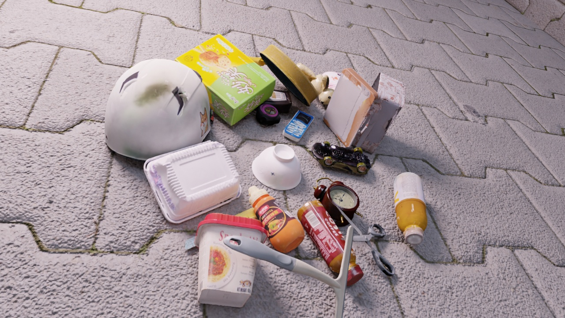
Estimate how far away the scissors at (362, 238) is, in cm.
81.4
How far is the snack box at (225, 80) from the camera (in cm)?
102.5
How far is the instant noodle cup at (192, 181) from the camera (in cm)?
78.6
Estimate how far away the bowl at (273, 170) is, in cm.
91.5
